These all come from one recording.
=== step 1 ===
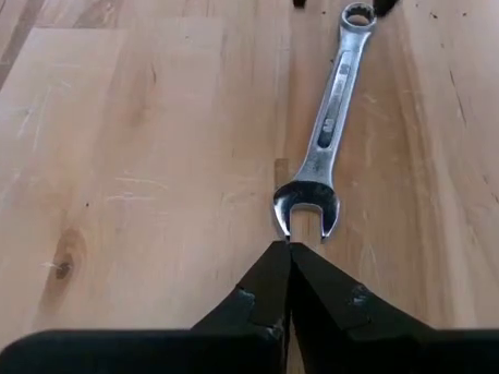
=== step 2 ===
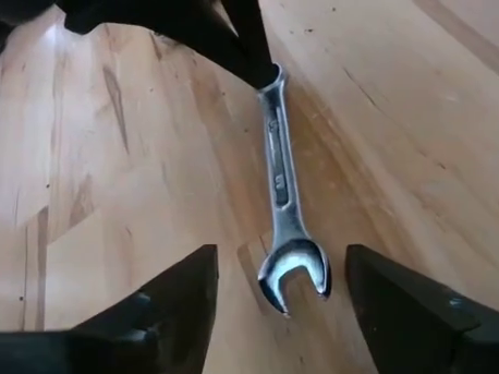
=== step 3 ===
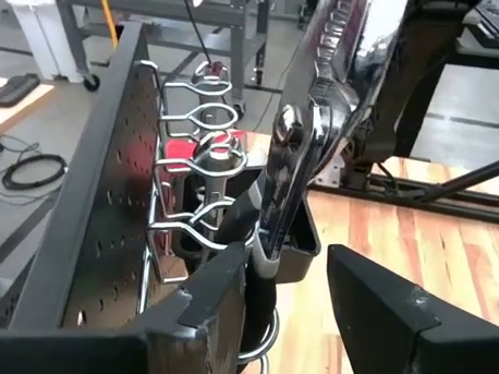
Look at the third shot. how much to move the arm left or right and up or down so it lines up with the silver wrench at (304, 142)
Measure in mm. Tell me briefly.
It needs 1 mm right and 39 mm up.

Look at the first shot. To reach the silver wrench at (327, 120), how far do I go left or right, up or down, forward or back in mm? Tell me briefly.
You'd move 16 mm right, 38 mm up and 41 mm forward.

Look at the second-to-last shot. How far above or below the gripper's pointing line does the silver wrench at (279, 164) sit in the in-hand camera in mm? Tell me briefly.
Moving 23 mm up aligns it.

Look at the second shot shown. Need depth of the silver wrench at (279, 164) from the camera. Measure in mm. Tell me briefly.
131 mm or so.

